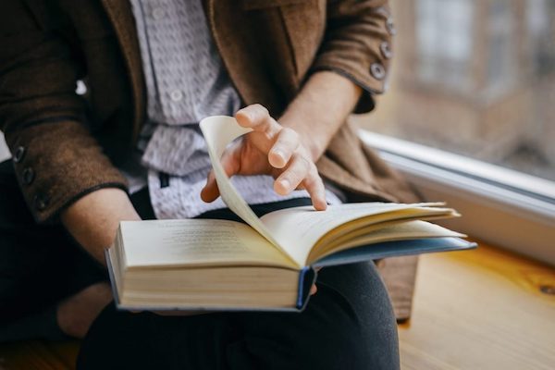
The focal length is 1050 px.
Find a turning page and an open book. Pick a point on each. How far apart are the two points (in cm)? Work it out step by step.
Turning page: pixel (228, 191), depth ≈ 78.1 cm
Open book: pixel (259, 246), depth ≈ 78.9 cm
Difference across the image ≈ 4.7 cm
Depth difference = 78.9 − 78.1 = 0.8 cm
Total distance = √(difference across the image² + depth difference²) = √(4.7² + 0.8²) = 4.8 cm
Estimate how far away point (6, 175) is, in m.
1.076
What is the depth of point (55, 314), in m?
1.077
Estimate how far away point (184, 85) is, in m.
1.013
